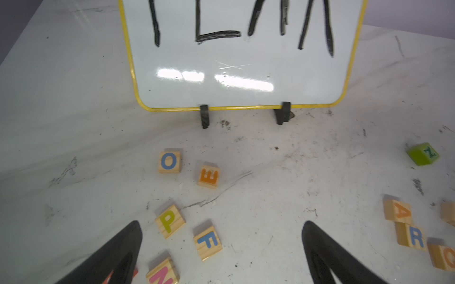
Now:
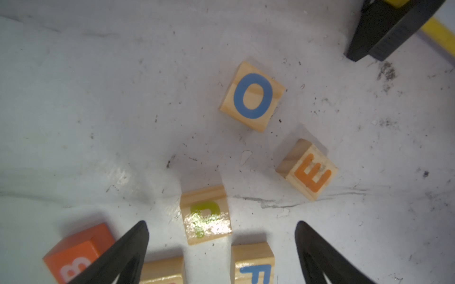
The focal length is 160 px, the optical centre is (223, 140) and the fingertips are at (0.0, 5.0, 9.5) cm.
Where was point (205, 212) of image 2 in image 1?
[167, 217]
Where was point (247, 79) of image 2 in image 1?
[164, 156]
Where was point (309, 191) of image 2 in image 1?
[212, 184]
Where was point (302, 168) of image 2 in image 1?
[202, 176]
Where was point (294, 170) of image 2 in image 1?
[199, 179]
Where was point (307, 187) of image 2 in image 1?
[209, 183]
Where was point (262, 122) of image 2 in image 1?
[176, 167]
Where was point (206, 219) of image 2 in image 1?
[169, 220]
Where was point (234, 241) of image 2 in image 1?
[194, 232]
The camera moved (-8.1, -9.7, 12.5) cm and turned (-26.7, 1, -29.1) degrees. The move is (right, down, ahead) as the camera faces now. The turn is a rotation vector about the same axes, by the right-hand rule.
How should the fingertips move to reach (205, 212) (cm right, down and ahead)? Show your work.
In image 1: (167, 217)
Lens distortion: small
Corrected for the turn = (167, 217) rotated by (26.7, -1, 29.1) degrees = (157, 106)
Shift in y = 106 - 212 = -106 px
Pixels from centre = 106 - 140 = -34 px
Depth = (focal length · move down - pixels from centre · move ahead) / shift = (160 · (-9.7) - (-34) · 12.5) / (-106) = (-1552 - (-425)) / (-106) = -1127 / (-106) = 10.6 cm
Right of the camera ≈ -1.2 cm
Down from the camera ≈ 4.5 cm
From the fingertips = (right, down, depth) - fingertips = (-1.2, 4.5, 10.6) - (0.0, 5.0, 9.5) = (-1.2, -0.5, 1.1) cm
If I closed now, would that point be between the fingertips? maybe
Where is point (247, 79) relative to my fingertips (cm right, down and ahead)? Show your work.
In image 1: (164, 156)
Lens distortion: small
Corrected for the turn = (164, 156) rotated by (26.7, -1, 29.1) degrees = (174, 45)
Shift in x = 174 - 247 = -73 px
Pixels from centre = 174 - 223 = -49 px
Depth = (focal length · move right - pixels from centre · move ahead) / shift = (160 · (-8.1) - (-49) · 12.5) / (-73) = (-1296 - (-612.5)) / (-73) = -683.5 / (-73) = 9.4 cm
Right of the camera ≈ 1.4 cm
Down from the camera ≈ -3.3 cm
From the fingertips = (right, down, depth) - fingertips = (1.4, -3.3, 9.4) - (0.0, 5.0, 9.5) = (1.4, -8.3, -0.1) cm
If I closed now, would that point be between the fingertips? no
